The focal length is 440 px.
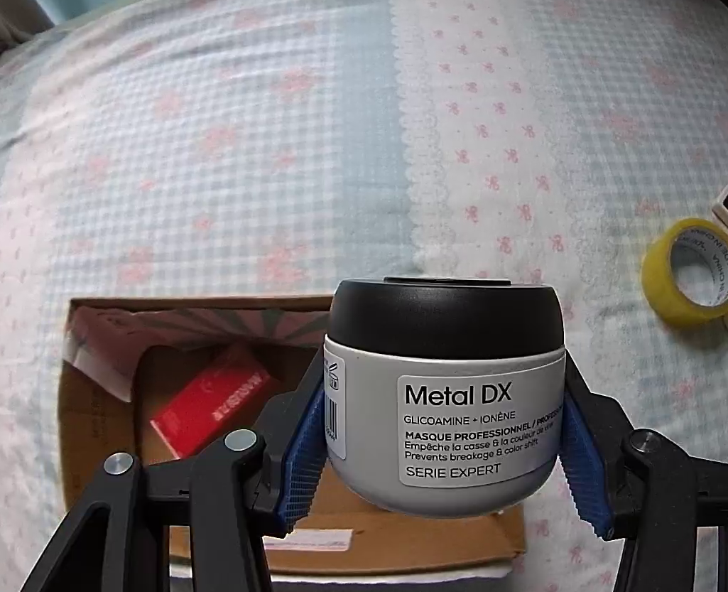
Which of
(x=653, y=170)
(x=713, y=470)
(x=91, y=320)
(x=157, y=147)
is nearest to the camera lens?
(x=713, y=470)

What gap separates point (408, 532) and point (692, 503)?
0.253 m

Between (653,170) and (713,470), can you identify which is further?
(653,170)

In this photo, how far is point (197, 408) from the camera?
323mm

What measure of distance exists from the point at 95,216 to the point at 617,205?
580 millimetres

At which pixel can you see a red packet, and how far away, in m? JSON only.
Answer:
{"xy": [211, 401], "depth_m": 0.324}

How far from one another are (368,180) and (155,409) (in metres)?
0.299

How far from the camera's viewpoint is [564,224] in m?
0.373

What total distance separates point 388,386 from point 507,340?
0.024 metres

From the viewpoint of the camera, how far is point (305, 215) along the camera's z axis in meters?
0.409

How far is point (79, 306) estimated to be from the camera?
305mm

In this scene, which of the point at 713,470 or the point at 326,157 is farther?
the point at 326,157

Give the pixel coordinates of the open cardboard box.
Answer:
[107,445]

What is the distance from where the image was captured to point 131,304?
0.303 m

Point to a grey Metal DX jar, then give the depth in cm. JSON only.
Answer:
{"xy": [444, 393], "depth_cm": 7.7}

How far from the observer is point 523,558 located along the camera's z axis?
291mm

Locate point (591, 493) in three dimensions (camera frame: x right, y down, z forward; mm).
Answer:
(41, 39, 70)

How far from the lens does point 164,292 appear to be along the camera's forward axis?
40.6 centimetres

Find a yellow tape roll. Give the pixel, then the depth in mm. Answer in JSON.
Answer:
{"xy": [692, 273], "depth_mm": 339}

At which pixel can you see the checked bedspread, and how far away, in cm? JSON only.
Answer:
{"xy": [303, 131], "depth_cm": 44.1}

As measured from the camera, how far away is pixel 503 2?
478mm

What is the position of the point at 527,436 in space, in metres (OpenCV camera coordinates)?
(0.031, 0.029, 0.080)
